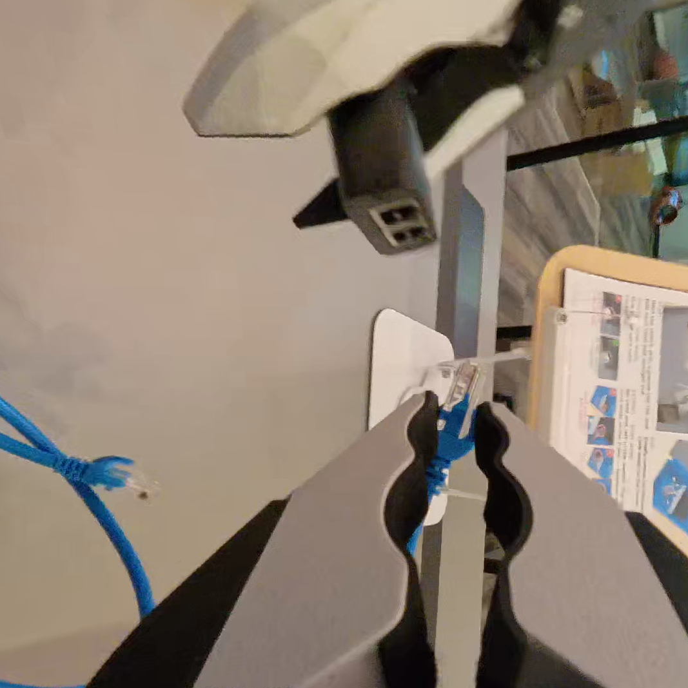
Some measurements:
[request] Depth to point <52, 110>, please. Answer in mm.
[reply] 329
[request] Who's closer to the camera, point <158, 527> or point <600, 342>?
[reply] point <158, 527>
[request] Is point <661, 443> further away from the camera than point <244, 646>?
[reply] Yes.
[request] Next: point <168, 44> or point <294, 167>, which is closer to the camera?
[reply] point <168, 44>
